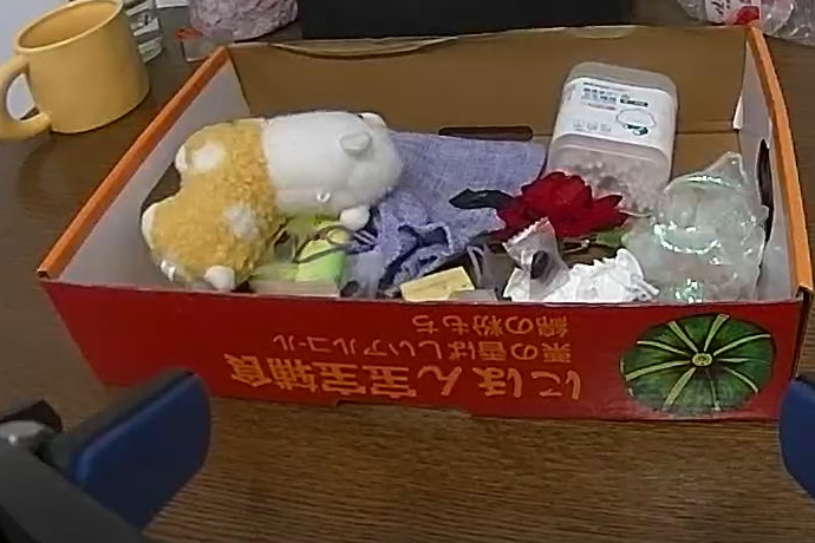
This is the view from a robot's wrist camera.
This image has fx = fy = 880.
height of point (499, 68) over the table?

2.0 inches.

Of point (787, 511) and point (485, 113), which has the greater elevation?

Point (485, 113).

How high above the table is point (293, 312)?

2.5 inches.

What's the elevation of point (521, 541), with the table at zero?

0.0 inches.

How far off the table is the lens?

11.3 inches.

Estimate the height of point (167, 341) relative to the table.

1.6 inches.

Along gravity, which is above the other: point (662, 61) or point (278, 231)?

Point (662, 61).

